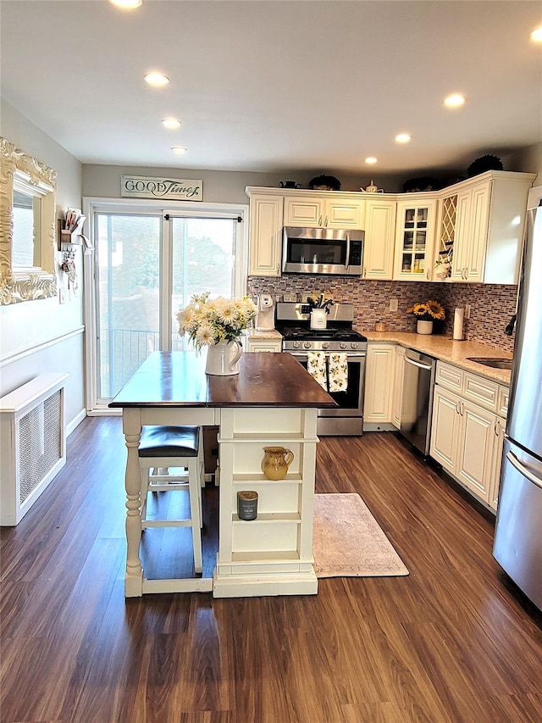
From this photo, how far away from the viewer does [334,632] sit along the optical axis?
2.21 m

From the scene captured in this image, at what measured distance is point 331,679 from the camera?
1.94m

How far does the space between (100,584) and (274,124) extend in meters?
2.98

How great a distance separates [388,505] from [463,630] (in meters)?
1.25

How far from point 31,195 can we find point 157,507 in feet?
7.79

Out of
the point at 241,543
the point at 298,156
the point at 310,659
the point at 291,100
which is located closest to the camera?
the point at 310,659

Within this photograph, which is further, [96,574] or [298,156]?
[298,156]

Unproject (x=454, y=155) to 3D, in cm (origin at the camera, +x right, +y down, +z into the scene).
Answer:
(149, -167, 421)

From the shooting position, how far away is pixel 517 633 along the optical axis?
223 centimetres

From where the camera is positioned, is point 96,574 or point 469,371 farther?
point 469,371

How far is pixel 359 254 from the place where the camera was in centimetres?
500

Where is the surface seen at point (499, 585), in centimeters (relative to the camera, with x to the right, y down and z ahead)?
(114, 112, 259)

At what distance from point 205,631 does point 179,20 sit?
2.52m

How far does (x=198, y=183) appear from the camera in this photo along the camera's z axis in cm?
514

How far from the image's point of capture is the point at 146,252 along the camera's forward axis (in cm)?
530

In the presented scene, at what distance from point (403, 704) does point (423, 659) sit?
0.26 meters

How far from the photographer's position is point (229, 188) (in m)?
5.20

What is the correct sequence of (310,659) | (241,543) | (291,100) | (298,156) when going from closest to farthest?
(310,659) → (241,543) → (291,100) → (298,156)

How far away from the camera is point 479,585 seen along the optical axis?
2.58 meters

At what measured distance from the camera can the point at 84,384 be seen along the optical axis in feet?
17.3

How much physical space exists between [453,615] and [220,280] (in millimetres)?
3924

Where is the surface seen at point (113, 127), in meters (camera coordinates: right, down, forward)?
(-1.13, -1.68, 3.72)

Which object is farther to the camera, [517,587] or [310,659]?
[517,587]
